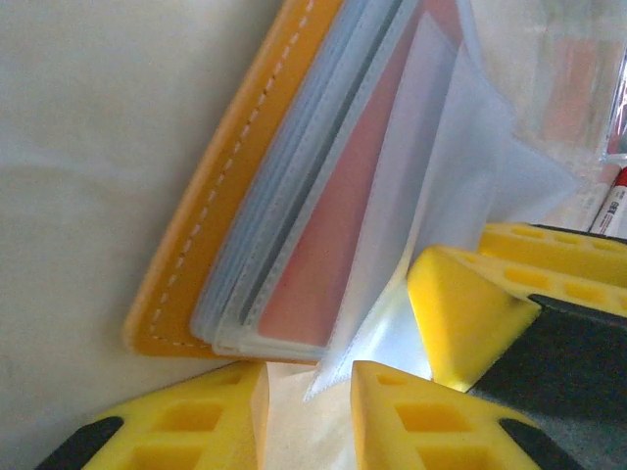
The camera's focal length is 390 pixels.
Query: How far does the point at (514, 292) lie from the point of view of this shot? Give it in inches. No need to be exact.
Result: 3 inches.
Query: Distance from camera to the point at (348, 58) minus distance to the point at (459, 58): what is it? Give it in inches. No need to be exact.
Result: -1 inch.
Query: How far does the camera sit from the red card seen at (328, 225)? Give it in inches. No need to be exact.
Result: 3 inches.
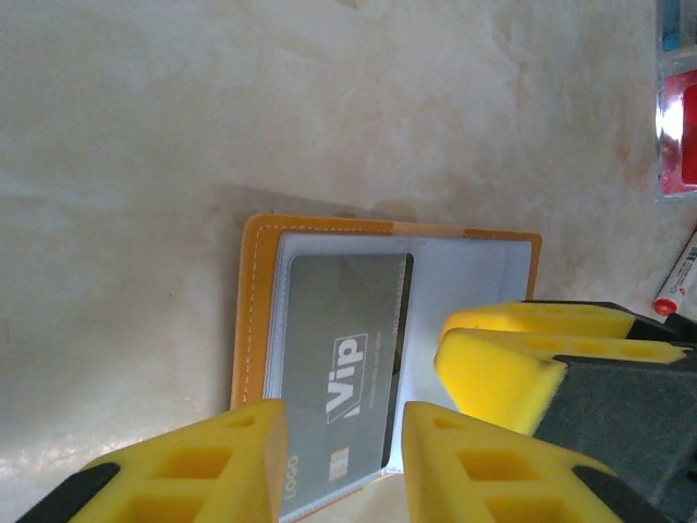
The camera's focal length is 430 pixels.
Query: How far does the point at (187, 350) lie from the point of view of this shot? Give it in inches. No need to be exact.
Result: 5 inches.
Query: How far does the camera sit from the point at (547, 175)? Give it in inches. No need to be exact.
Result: 9 inches.
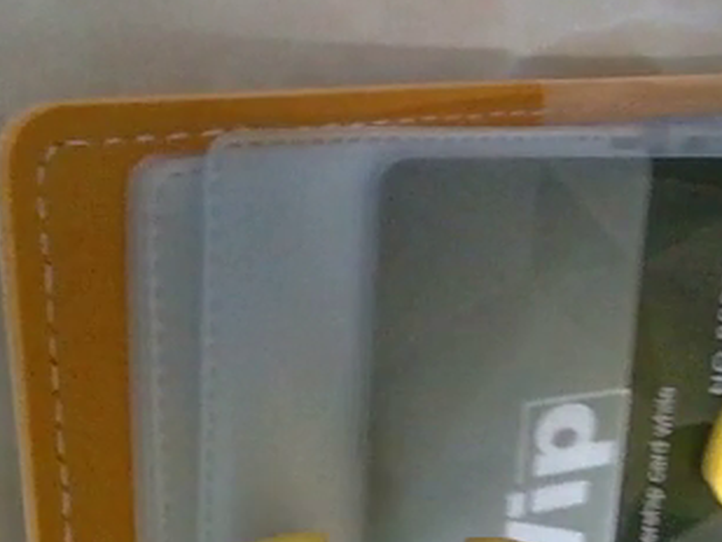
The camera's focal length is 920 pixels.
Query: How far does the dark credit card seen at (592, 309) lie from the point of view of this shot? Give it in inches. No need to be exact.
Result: 4 inches.
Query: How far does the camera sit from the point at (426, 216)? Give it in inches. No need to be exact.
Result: 4 inches.
